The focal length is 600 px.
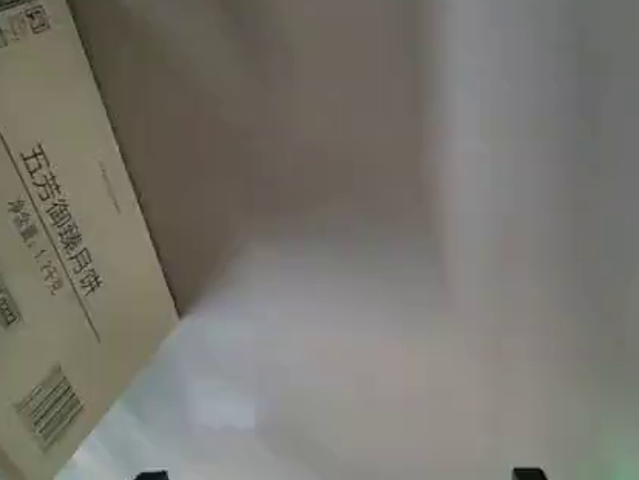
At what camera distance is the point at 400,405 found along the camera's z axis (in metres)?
0.544

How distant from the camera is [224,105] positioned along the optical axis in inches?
16.90

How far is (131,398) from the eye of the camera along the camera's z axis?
28.32 inches

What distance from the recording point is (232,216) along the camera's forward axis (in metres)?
0.487

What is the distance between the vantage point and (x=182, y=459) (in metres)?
0.766

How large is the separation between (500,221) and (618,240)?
7.6cm

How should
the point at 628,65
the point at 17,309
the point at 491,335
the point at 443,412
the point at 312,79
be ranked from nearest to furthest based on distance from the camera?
the point at 628,65, the point at 312,79, the point at 17,309, the point at 491,335, the point at 443,412

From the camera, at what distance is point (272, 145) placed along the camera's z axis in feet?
1.421

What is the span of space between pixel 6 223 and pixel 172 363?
28.0 cm

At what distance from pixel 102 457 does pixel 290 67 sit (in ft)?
2.216

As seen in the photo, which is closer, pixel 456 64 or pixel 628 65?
pixel 628 65

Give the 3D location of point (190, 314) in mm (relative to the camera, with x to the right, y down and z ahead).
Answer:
(-122, 71, 583)

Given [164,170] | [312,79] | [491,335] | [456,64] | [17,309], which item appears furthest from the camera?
[164,170]

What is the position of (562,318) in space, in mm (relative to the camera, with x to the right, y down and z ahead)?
(177, 57, 419)

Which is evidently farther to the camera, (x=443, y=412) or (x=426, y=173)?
(x=443, y=412)

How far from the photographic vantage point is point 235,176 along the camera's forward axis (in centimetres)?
46.3

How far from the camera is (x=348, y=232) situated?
451mm

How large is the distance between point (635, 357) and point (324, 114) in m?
0.282

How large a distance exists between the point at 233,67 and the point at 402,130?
12.0cm

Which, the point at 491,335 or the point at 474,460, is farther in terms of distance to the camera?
the point at 474,460

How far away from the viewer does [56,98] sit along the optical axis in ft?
1.426

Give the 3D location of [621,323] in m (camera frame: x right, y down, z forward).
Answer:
(0.213, 0.059, 0.401)

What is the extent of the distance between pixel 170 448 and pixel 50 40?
519 millimetres
